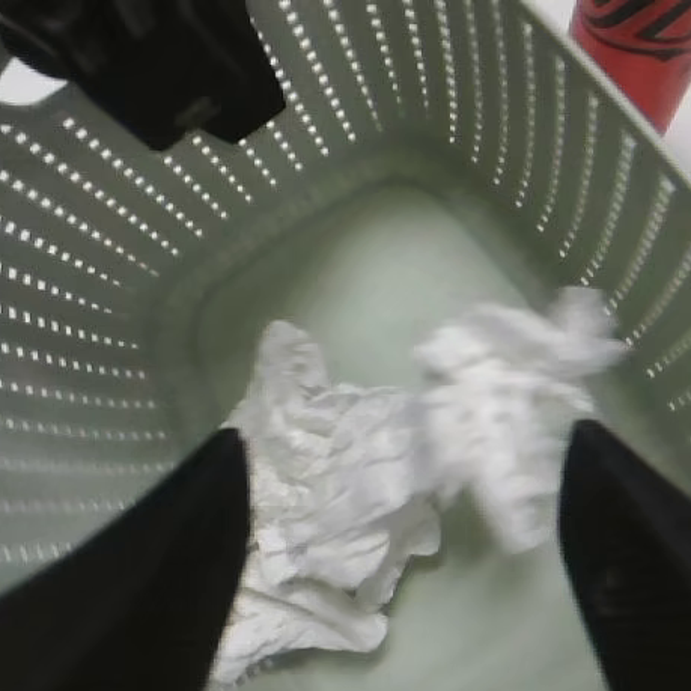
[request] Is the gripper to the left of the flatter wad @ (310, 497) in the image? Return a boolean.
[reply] False
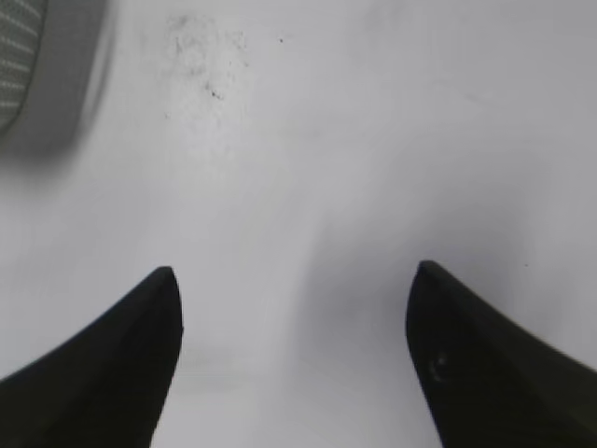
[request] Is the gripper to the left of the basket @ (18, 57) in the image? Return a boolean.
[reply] False
